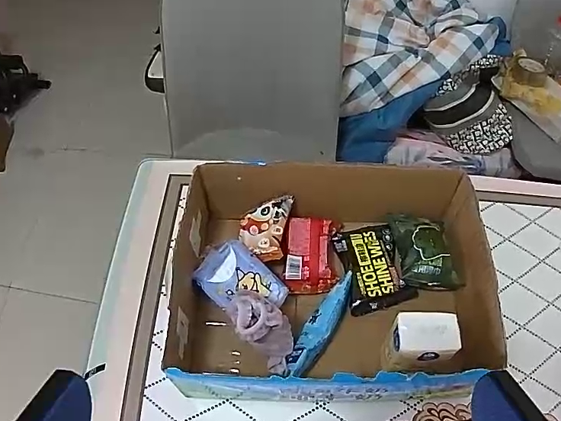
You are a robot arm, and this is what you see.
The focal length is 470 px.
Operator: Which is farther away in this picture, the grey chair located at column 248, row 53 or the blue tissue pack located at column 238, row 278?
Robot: the grey chair
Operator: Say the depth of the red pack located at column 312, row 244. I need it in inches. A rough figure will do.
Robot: approx. 23in
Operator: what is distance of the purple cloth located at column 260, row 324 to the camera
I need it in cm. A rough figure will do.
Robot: approx. 44cm
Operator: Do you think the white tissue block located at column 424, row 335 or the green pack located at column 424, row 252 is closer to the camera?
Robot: the white tissue block
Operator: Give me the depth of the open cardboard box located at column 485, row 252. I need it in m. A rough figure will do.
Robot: approx. 0.48m
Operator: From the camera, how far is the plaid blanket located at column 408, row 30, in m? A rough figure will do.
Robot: approx. 1.10m
